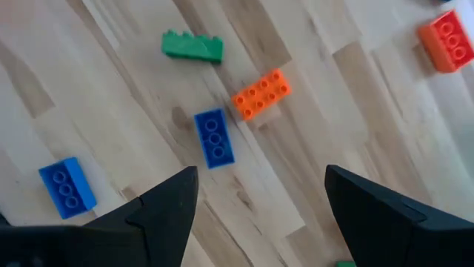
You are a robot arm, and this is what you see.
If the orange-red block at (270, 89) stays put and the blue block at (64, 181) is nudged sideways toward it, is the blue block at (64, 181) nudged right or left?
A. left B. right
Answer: B
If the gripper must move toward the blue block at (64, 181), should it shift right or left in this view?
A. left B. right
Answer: A
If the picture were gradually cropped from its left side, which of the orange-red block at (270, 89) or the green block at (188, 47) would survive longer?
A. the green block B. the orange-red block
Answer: B
